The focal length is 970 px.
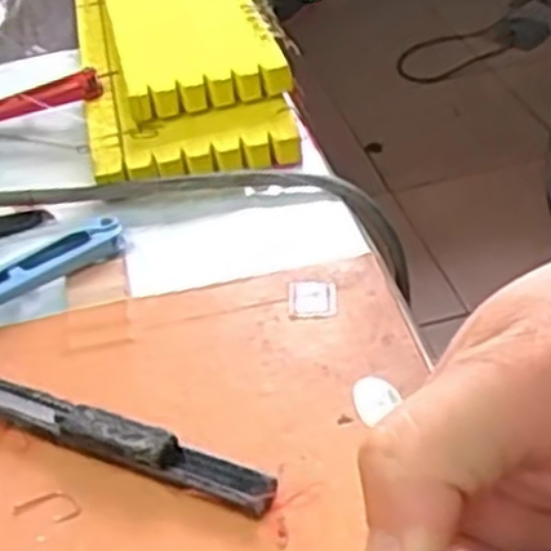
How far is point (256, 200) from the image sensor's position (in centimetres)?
35.4

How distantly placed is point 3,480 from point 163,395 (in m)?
0.049

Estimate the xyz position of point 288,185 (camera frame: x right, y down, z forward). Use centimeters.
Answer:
(0.5, -3.3, 35.5)

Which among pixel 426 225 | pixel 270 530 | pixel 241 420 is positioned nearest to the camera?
pixel 270 530

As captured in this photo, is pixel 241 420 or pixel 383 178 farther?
pixel 383 178

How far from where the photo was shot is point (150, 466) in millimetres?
254

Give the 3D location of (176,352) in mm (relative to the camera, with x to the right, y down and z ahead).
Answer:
(-30, 23, 295)

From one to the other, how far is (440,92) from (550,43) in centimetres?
23.2

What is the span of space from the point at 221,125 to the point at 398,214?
0.997 m

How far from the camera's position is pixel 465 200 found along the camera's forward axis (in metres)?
1.415

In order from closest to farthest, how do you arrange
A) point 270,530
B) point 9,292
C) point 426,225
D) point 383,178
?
point 270,530
point 9,292
point 426,225
point 383,178

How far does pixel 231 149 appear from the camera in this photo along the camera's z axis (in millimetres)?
361

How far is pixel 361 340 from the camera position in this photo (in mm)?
290

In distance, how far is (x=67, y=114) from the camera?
1.317 feet

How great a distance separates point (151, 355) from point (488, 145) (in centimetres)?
139.9

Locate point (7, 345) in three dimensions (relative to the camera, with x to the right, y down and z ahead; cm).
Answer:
(-8.4, 2.2, 30.4)

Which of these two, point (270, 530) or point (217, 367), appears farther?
point (217, 367)

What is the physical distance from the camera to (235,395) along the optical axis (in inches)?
10.98

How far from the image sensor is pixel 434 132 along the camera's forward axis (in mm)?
1623

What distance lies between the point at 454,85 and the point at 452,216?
397 millimetres

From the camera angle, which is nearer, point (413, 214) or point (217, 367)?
point (217, 367)

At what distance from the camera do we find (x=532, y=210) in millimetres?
1411

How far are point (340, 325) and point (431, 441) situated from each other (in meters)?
0.126
